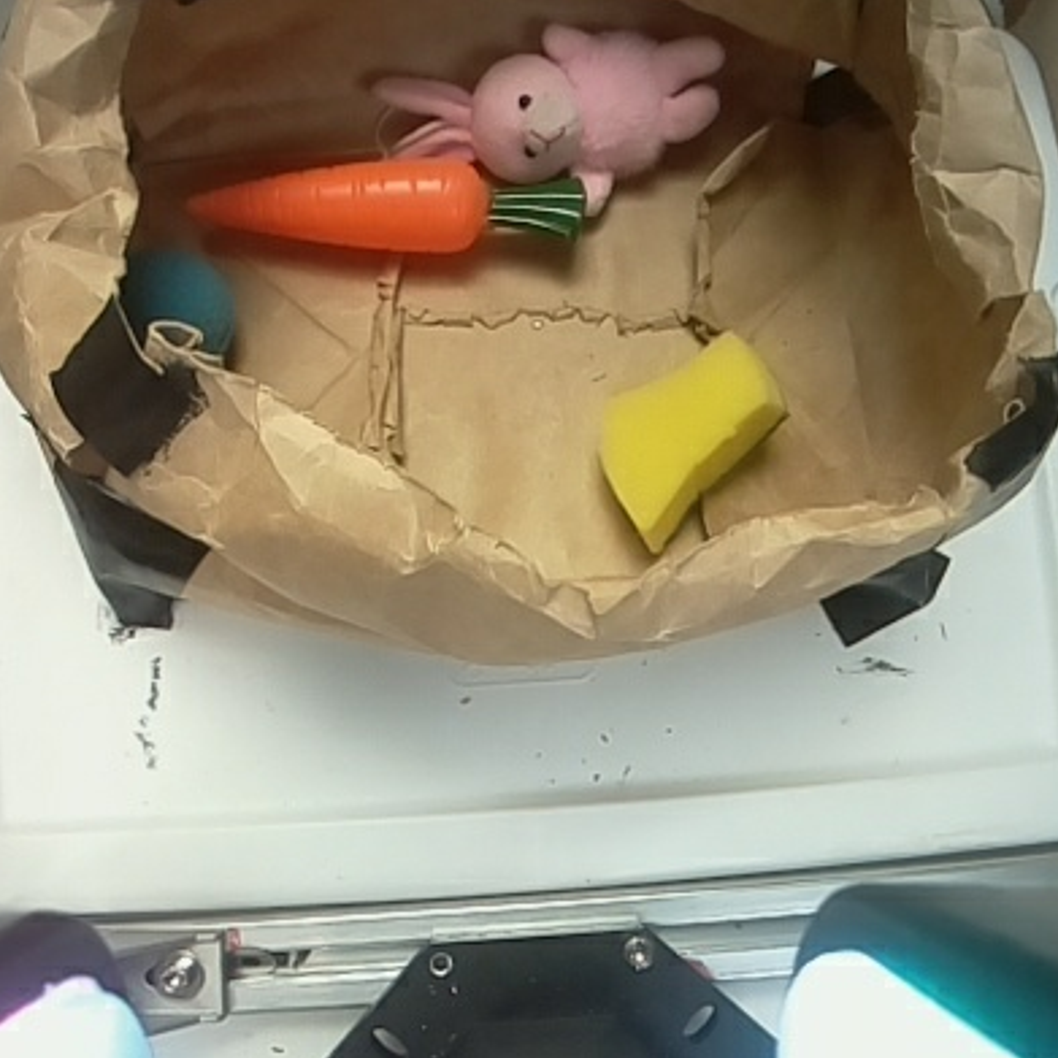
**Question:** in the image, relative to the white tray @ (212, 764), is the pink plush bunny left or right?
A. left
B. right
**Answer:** B

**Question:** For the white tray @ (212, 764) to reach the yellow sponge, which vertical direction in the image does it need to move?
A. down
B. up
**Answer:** B

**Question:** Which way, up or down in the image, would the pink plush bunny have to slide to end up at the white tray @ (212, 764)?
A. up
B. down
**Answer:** B

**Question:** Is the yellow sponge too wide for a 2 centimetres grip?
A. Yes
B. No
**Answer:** A

